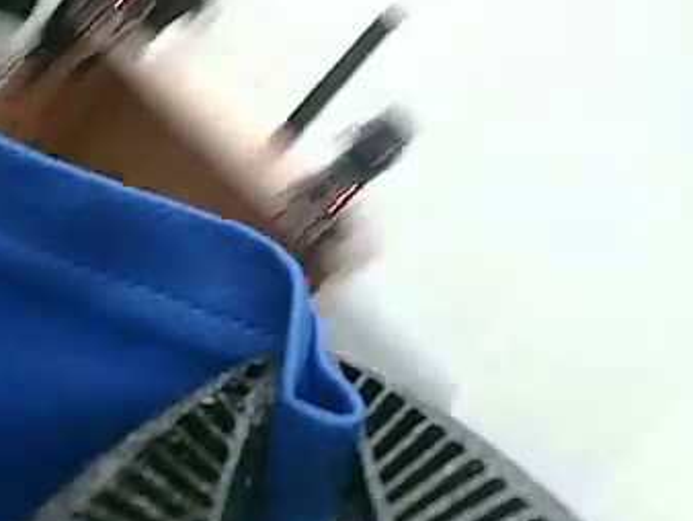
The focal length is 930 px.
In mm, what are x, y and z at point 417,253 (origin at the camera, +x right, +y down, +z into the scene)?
(149, -15, 1949)

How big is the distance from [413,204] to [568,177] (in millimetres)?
328

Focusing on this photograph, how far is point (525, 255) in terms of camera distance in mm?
1902

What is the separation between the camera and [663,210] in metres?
1.841

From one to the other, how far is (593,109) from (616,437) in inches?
26.51

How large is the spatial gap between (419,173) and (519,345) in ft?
1.359

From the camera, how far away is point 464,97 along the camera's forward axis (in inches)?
76.87

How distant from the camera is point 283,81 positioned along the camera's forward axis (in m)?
2.025

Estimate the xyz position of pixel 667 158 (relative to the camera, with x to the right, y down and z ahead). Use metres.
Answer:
(0.648, -0.205, 1.855)

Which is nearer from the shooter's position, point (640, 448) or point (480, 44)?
point (640, 448)

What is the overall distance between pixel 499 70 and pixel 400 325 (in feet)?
1.889

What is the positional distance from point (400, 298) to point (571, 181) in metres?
0.427

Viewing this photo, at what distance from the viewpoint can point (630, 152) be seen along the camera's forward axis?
6.159 feet

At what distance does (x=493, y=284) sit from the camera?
6.267 ft

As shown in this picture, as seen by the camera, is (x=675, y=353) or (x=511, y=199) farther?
(x=511, y=199)

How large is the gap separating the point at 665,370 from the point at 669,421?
0.110 meters

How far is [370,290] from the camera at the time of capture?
1.957m

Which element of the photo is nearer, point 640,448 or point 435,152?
point 640,448

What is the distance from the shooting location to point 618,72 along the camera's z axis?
1905 mm

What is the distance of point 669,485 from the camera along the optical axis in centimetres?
152.2

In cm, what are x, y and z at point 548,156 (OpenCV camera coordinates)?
(42.1, -21.5, 191.6)
